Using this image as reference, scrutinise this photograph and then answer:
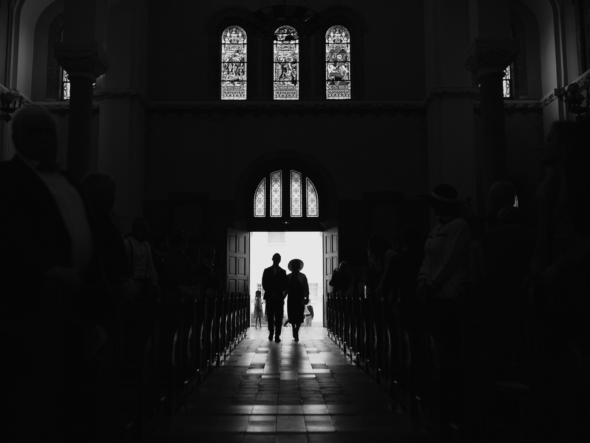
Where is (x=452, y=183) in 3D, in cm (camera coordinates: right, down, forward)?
(387, -94, 1530)

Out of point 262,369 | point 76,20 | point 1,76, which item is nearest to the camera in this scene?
point 262,369

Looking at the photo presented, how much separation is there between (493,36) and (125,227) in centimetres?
941

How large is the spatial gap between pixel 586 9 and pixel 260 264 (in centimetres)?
1717

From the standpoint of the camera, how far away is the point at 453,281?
15.6ft

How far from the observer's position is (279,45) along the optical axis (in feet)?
57.1

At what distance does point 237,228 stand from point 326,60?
5311 millimetres

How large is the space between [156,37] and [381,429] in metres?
14.9

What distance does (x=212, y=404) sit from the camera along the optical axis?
17.5 feet

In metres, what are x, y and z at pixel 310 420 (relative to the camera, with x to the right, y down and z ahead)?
(0.12, 1.49, 4.64)

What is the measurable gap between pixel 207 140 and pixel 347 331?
8333 mm

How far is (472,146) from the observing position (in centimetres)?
1566

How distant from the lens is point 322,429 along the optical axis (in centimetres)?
433

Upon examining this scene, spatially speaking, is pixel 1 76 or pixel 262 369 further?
pixel 1 76

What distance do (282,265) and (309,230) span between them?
10.5 m

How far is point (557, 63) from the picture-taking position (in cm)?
1638

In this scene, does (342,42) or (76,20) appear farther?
(342,42)

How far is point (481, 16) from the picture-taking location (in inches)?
442

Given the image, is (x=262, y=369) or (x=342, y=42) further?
(x=342, y=42)

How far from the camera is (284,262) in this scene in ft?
90.9

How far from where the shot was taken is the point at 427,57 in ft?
54.5

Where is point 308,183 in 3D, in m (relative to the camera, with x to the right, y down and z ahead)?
(0.38, -1.06, 17.15)

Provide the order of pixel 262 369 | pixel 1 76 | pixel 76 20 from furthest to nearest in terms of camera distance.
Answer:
1. pixel 1 76
2. pixel 76 20
3. pixel 262 369
